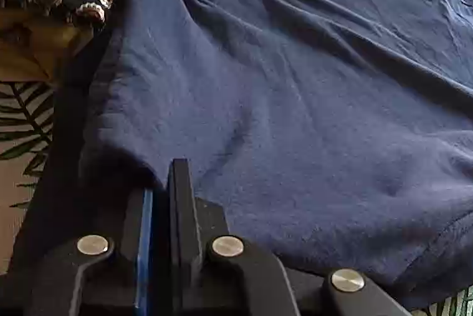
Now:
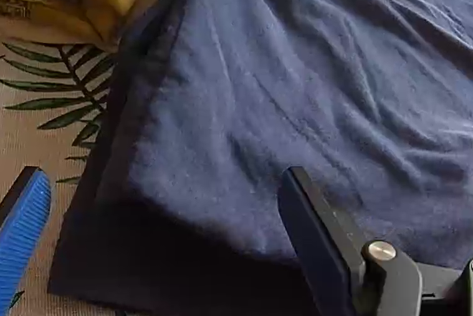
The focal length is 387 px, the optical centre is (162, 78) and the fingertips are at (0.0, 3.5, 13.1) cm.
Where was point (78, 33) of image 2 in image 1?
[26, 72]
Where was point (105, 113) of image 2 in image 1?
[51, 144]
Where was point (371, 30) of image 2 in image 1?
[310, 54]
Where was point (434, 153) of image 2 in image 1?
[369, 167]
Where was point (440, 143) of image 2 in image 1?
[376, 158]
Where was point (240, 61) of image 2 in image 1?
[178, 90]
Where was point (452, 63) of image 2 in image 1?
[394, 80]
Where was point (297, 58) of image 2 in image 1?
[234, 84]
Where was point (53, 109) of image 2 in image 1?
[6, 142]
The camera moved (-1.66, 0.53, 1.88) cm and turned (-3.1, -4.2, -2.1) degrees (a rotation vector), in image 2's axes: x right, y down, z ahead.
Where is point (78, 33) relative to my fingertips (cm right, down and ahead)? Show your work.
Match in image 1: (26, 72)
Lens distortion: too large to triangulate
Depth ≈ 18.7 cm
Right of the camera = (x − centre x) × depth ÷ focal length = (78 − 162) × 18.7 ÷ 387 = -4.1 cm
Down from the camera = (y − centre y) × depth ÷ focal length = (33 − 78) × 18.7 ÷ 387 = -2.2 cm
Offset = (right, down, depth) − fingertips = (-4.1, -2.2, 18.7) − (0.0, 3.5, 13.1) = (-4.1, -5.7, 5.6) cm
Between the fingers? no
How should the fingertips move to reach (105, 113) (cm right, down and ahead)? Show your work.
Match in image 1: (51, 144)
Lens distortion: too large to triangulate
Depth ≈ 16.4 cm
Right of the camera = (x − centre x) × depth ÷ focal length = (105 − 162) × 16.4 ÷ 387 = -2.4 cm
Down from the camera = (y − centre y) × depth ÷ focal length = (113 − 78) × 16.4 ÷ 387 = 1.5 cm
Offset = (right, down, depth) − fingertips = (-2.4, 1.5, 16.4) − (0.0, 3.5, 13.1) = (-2.4, -2.0, 3.3) cm
Between the fingers? no
